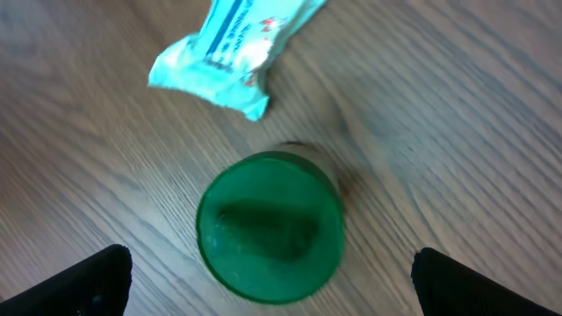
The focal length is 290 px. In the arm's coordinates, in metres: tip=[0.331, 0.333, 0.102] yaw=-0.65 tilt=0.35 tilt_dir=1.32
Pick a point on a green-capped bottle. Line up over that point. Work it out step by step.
Green-capped bottle: pixel (270, 227)
Spot straight below the gripper: (286, 234)
Offset right in the image ~ -0.007 m
Offset up in the image ~ 0.002 m
Image right, in the arm's axes = (cos(yaw), sin(yaw)) = (cos(-0.65), sin(-0.65)) = (0.796, -0.605)
Image up, in the arm's axes = (-sin(yaw), cos(yaw)) = (0.605, 0.796)
Move = offset right * image right + offset up * image up = -0.007 * (0.796, -0.605) + 0.002 * (0.605, 0.796) = (-0.004, 0.006) m
Target = tip + move = (0.331, 0.333) + (-0.004, 0.006) = (0.327, 0.339) m
Length of the move = sqrt((-0.004)**2 + 0.006**2) = 0.007 m
Lined up already (within 0.02 m)? 0.007 < 0.02, so yes
